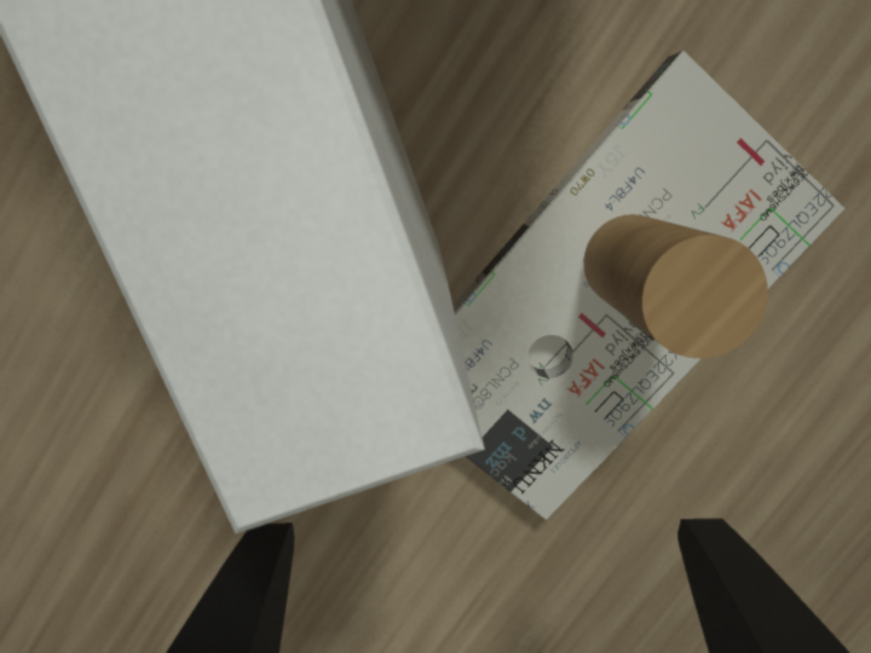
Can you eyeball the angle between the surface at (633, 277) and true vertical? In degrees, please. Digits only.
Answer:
0
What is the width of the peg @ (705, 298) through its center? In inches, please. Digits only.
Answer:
1.0
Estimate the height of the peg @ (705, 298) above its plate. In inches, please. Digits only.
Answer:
2.1
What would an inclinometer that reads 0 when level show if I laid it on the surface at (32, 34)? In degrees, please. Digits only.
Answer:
0
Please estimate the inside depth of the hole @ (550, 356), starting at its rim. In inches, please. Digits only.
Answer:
0.4
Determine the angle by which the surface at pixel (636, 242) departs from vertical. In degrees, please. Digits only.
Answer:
0
